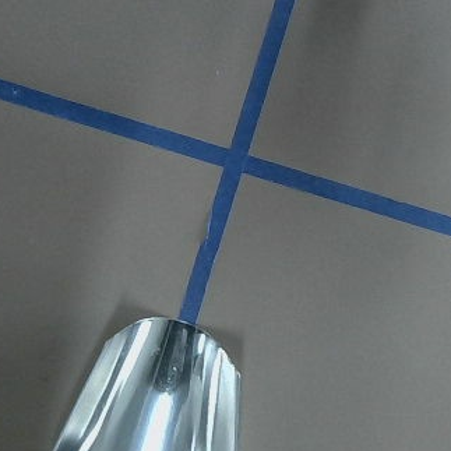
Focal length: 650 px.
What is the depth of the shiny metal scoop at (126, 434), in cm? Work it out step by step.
Real size ≈ 8.8 cm
Edge pixels: (63, 430), (236, 441)
Size in the image = √((236 - 63)² + (441 - 430)²) = 173 px
Distance from the camera = focal length × real size / size in the image = 650 × 8.8 / 173 = 33.1 cm
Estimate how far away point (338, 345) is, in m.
0.349
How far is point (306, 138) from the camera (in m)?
0.343
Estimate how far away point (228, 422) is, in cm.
33.5
